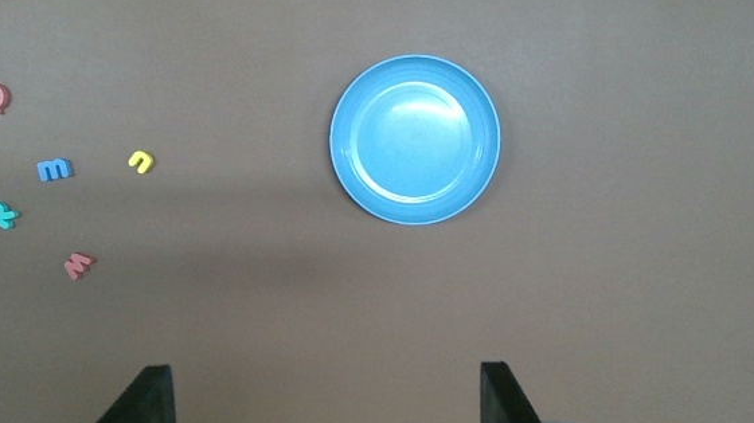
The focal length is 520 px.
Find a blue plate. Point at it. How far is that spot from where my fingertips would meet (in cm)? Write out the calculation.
Where the fingertips would meet: pixel (328, 369), depth ≈ 16.4 cm
Blue plate: pixel (415, 128), depth ≈ 61.8 cm
Forward = object depth − fingertip depth = 61.8 − 16.4 = 45.4 cm
Right of the fingertips ≈ 7.3 cm
Down from the fingertips ≈ -12.2 cm
Total distance = √(forward² + right² + down²) = √(45.4² + 7.3² + (-12.2)²) = 47.6 cm
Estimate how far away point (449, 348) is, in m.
0.656
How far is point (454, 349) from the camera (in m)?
0.656
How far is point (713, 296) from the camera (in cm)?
63.6
